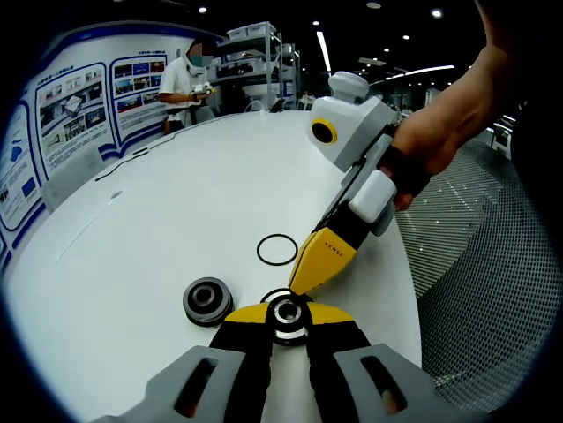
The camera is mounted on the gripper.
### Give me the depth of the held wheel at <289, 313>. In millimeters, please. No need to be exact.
122

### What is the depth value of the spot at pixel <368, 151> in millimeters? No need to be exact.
140

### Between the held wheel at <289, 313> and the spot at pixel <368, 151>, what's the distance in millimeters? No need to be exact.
144

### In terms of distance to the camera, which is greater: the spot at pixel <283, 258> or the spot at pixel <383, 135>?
spot at pixel <283, 258>

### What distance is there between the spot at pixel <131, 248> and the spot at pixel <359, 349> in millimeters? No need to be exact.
283

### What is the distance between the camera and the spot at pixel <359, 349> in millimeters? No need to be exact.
52

